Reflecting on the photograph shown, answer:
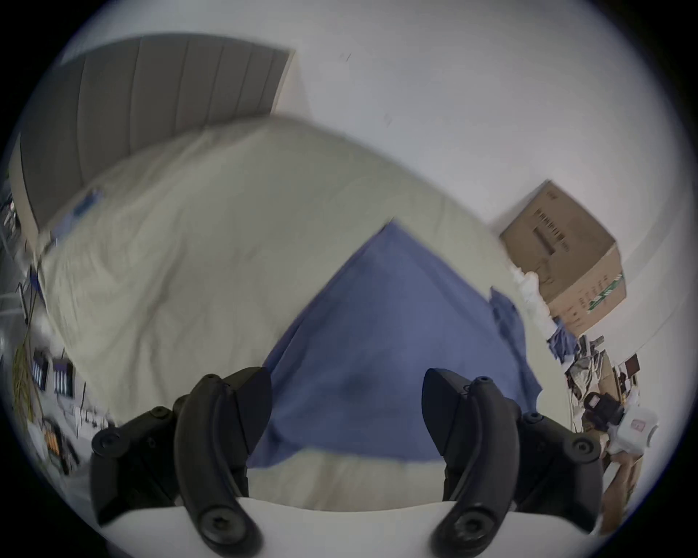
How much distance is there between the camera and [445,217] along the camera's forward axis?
68.8cm

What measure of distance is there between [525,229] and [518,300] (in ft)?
1.91

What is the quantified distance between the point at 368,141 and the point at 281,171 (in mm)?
709

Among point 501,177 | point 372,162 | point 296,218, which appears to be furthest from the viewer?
point 501,177

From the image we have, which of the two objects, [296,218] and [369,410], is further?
[296,218]

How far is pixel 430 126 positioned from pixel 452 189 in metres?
0.37

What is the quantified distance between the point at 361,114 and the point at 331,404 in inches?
44.64

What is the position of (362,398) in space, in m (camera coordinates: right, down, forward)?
(0.015, 0.137, 0.214)

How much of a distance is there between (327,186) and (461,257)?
16.29 inches

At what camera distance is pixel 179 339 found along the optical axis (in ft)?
0.54

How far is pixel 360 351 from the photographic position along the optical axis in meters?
0.25

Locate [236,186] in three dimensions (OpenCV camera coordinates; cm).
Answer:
(-21.7, -18.0, 33.4)

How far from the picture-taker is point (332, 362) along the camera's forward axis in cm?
22.6

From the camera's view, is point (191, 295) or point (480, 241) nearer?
point (191, 295)

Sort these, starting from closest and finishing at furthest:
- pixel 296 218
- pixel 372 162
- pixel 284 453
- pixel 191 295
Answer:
pixel 284 453 → pixel 191 295 → pixel 296 218 → pixel 372 162

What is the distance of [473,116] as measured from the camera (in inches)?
26.19

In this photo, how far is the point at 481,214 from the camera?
40.04 inches

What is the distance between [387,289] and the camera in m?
0.33

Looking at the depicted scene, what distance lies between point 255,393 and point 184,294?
0.19 m

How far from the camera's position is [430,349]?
0.972 feet

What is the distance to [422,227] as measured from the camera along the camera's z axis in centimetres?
53.3

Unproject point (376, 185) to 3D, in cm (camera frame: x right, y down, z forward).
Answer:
(8.4, -28.9, 58.3)

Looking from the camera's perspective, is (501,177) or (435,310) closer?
(435,310)
